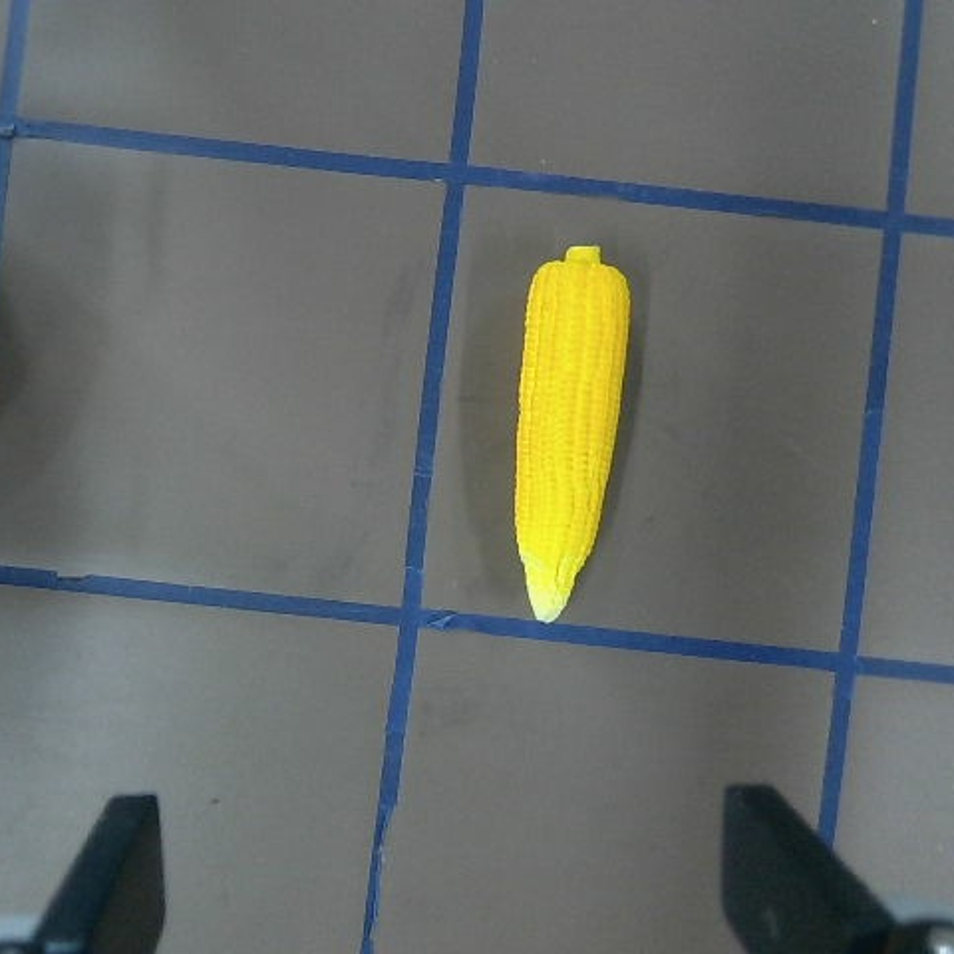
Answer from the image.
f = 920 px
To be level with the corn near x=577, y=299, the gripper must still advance 305 millimetres.
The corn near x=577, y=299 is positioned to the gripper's right.
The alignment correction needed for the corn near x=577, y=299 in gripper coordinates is 88 millimetres to the right and 115 millimetres up.
